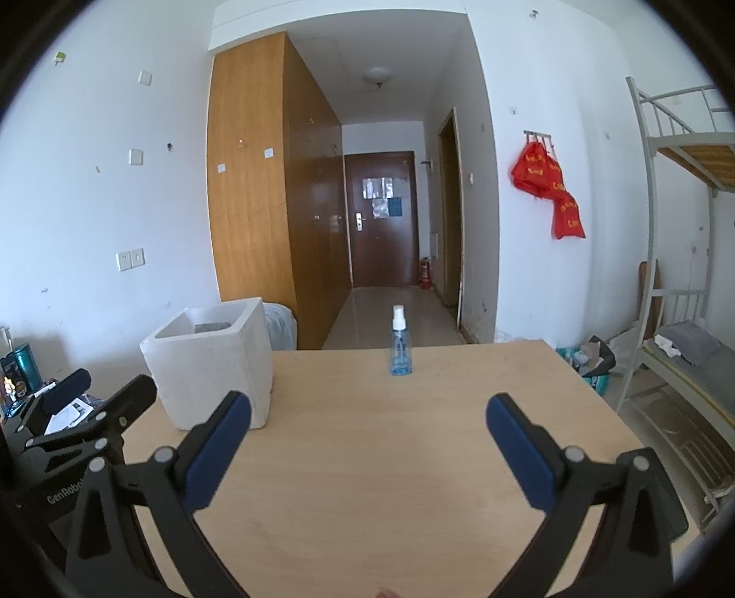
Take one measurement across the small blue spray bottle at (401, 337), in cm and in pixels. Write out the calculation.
Physical span ≈ 13.1 cm
Edge pixels: (401, 304), (401, 375)
Span in the image = 375 - 304 = 71 px
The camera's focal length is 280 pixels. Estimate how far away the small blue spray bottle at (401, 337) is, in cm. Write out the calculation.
Distance = focal length * physical span / span in the image = 280 * 13.1 / 71 = 51.7 cm
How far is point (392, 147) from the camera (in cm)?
357.7
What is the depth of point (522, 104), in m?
1.154
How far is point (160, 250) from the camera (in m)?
1.180
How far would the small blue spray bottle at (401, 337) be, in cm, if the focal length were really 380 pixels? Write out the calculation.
Distance = focal length * physical span / span in the image = 380 * 13.1 / 71 = 70.1 cm
